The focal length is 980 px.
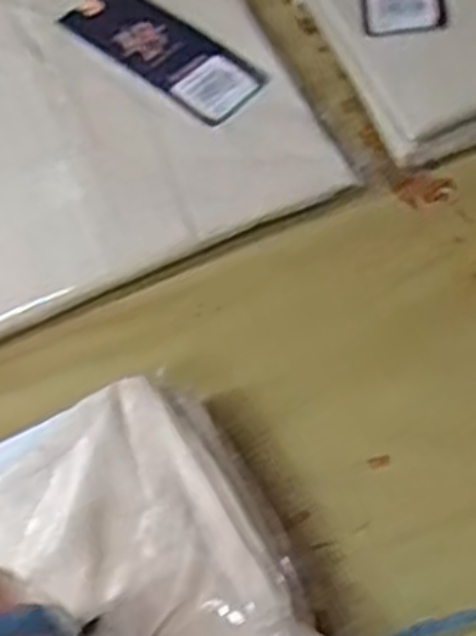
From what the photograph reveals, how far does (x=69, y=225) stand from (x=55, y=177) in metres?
0.030

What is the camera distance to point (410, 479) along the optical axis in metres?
0.440

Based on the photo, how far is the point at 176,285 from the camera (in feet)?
1.619

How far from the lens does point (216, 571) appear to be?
13.90 inches

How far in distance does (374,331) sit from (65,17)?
0.253 meters

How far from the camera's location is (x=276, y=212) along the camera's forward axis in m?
0.494

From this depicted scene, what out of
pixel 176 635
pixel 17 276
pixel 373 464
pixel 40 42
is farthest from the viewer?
pixel 40 42

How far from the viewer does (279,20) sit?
1.961ft

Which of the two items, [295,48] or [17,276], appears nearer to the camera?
[17,276]

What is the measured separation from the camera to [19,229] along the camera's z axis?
1.667 ft

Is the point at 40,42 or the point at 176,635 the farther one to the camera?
the point at 40,42

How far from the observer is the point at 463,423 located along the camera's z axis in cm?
45.1

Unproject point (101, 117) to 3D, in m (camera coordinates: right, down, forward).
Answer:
(-0.070, -0.103, 0.533)

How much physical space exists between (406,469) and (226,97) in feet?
0.721

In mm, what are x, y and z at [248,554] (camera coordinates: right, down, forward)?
(4, 88, 361)

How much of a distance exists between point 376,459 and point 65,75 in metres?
0.268

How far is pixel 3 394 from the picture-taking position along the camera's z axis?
48.3cm

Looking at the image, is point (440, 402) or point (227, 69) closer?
point (440, 402)

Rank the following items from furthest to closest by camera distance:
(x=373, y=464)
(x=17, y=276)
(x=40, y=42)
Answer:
(x=40, y=42), (x=17, y=276), (x=373, y=464)

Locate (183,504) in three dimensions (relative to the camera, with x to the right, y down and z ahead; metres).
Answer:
(-0.021, 0.070, 0.369)

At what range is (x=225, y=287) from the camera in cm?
49.0

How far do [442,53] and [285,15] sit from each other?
12.3 cm

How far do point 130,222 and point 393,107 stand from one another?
0.145 meters
